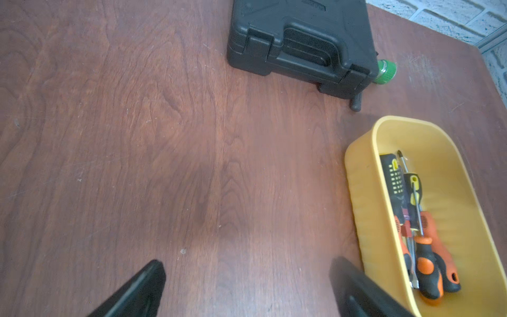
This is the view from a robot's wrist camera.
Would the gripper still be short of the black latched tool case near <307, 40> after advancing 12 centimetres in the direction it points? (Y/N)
Y.
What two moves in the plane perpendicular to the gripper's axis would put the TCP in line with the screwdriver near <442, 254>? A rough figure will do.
27 centimetres right / 13 centimetres down.
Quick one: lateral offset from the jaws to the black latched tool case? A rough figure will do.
8 centimetres right.
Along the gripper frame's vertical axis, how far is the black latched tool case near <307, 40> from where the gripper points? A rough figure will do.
12 centimetres up.
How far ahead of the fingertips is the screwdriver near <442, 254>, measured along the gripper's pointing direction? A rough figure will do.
10 centimetres.
